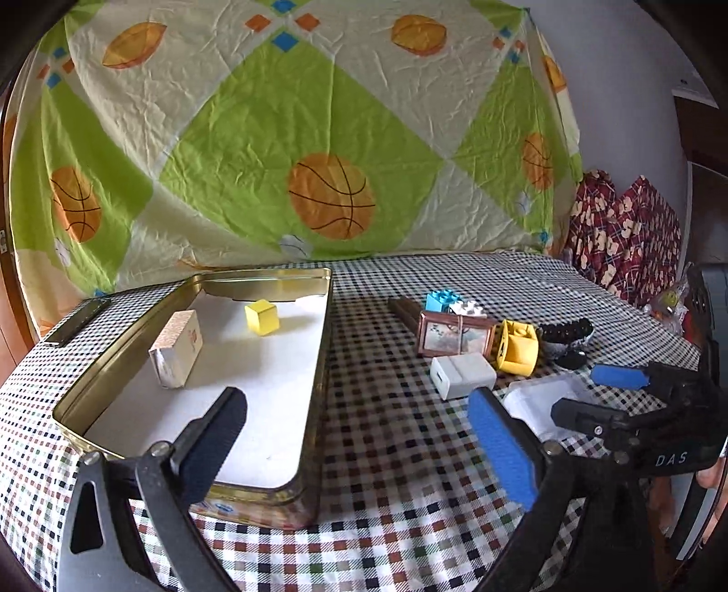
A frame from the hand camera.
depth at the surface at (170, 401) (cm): 18.6
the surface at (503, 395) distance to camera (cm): 20.7
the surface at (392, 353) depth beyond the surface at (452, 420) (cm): 8.1
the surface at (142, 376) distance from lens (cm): 20.6
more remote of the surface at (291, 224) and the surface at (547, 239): surface at (547, 239)
